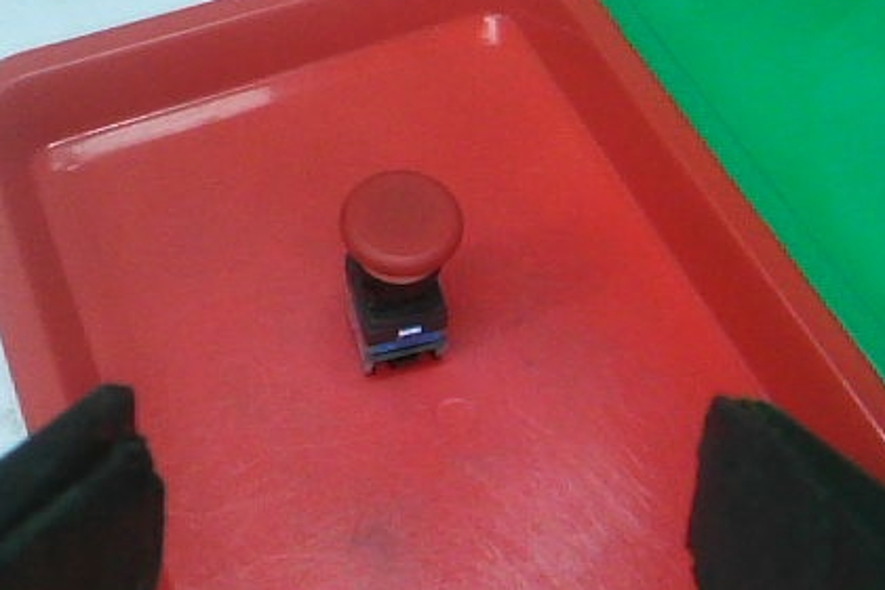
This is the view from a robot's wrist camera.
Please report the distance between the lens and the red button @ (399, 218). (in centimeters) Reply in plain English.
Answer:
Relative to the camera, the red button @ (399, 218) sits at a depth of 31.5 cm.
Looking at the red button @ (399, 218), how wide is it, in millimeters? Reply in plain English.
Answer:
The width of the red button @ (399, 218) is 37 mm.
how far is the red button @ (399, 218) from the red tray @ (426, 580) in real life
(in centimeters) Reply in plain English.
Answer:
From the red tray @ (426, 580) to the red button @ (399, 218) it is 11.6 cm.
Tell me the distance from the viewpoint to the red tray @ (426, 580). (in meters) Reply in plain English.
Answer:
The distance from the camera to the red tray @ (426, 580) is 0.329 m.
